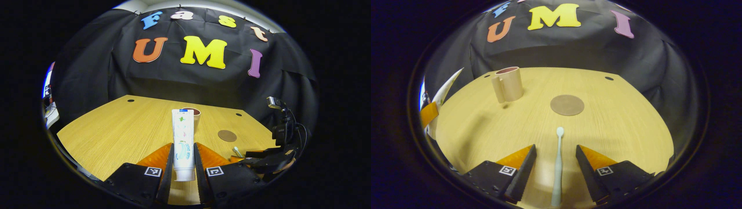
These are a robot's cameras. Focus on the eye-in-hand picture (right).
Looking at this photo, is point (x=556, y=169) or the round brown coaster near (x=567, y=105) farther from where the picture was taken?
The round brown coaster near (x=567, y=105) is farther.
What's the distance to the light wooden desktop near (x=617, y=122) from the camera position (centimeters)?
About 19.2 cm.
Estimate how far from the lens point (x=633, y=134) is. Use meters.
Somewhere near 0.156 m.
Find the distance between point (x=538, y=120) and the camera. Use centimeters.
Somewhere near 20.1 cm.
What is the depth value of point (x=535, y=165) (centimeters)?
It's 11.8 cm away.
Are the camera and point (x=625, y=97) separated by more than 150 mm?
yes
